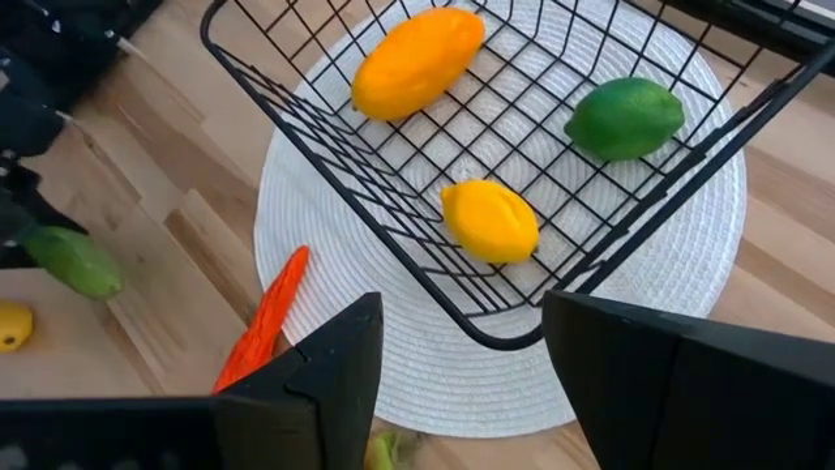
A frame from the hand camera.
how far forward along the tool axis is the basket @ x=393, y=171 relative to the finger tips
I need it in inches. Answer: roughly 9.6 in
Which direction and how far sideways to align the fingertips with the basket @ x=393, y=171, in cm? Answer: 3.7 cm left
